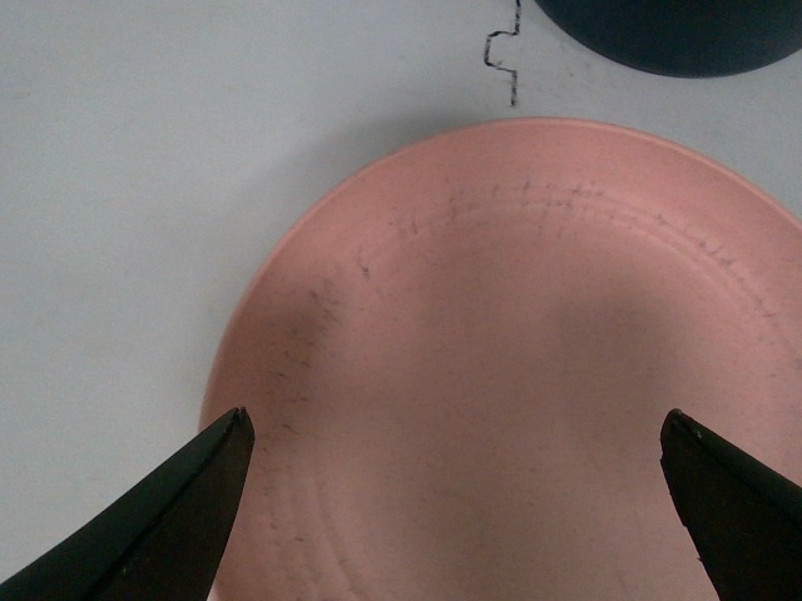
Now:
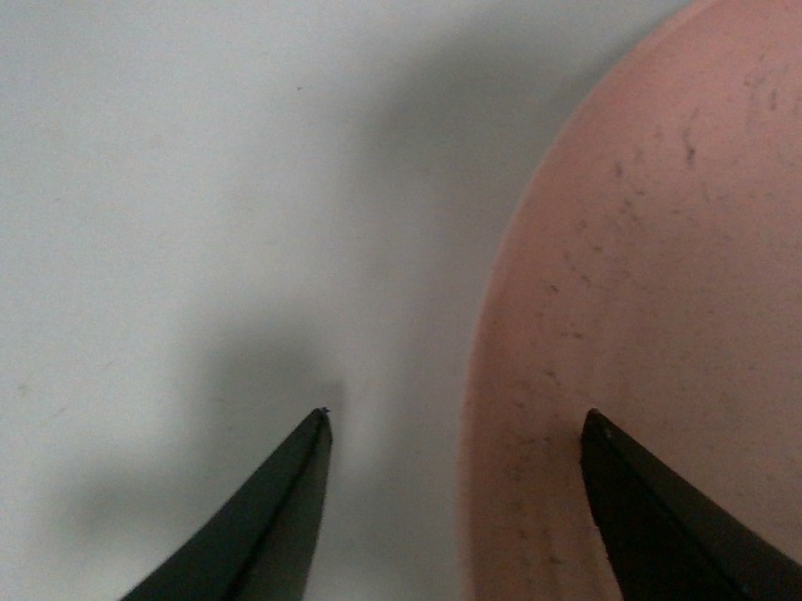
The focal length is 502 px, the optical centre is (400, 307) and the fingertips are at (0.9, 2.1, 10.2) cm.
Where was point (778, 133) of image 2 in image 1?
[422, 246]
